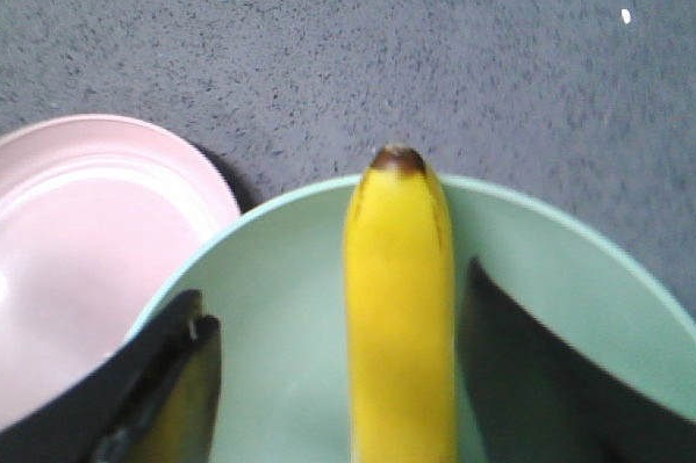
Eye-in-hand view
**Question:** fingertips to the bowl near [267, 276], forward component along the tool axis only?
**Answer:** roughly 9.4 centimeters

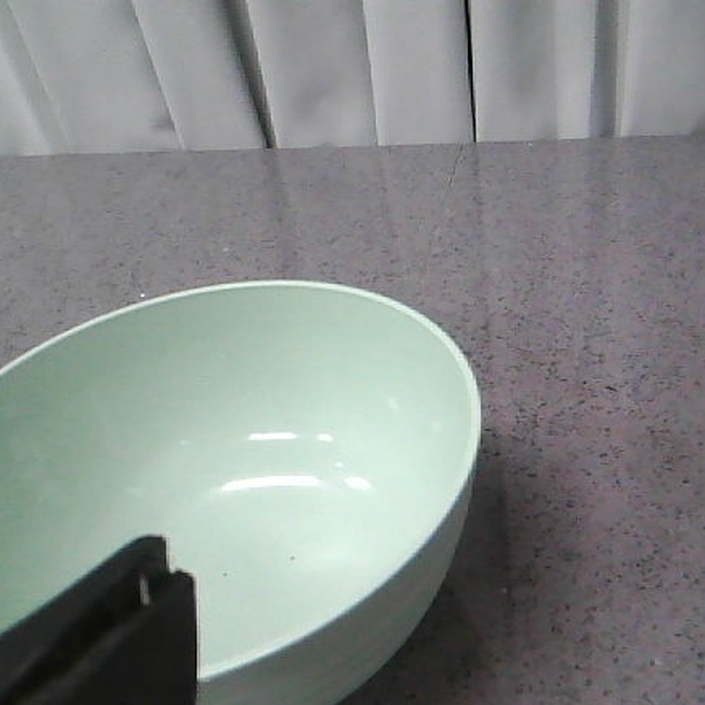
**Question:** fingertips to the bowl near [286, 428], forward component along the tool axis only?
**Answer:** roughly 23.9 centimeters

